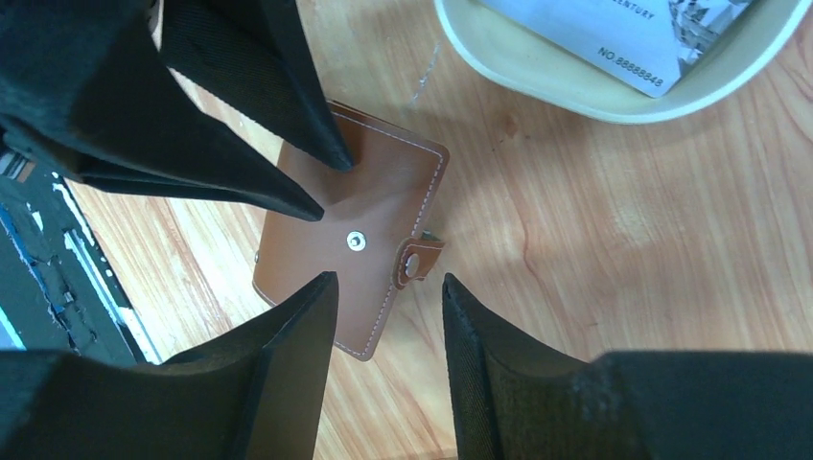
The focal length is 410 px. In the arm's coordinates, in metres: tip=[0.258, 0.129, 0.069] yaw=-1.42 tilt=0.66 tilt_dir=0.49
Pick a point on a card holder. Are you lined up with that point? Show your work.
Card holder: pixel (368, 243)
Spot straight below the gripper: (401, 263)
Offset right in the picture ≈ -0.016 m
Offset up in the picture ≈ 0.006 m
Picture right, in the arm's axes = (cos(yaw), sin(yaw)) = (cos(-1.42), sin(-1.42)) = (0.150, -0.989)
Picture up, in the arm's axes = (-sin(yaw), cos(yaw)) = (0.989, 0.150)
Move = offset right × picture right + offset up × picture up = -0.016 × (0.150, -0.989) + 0.006 × (0.989, 0.150) = (0.004, 0.017) m
New position = tip + move = (0.258, 0.129) + (0.004, 0.017) = (0.262, 0.146) m
Length of the move = √(0.004² + 0.017²) = 0.017 m
Lined up (within 0.02 m)? 0.017 < 0.02, so yes
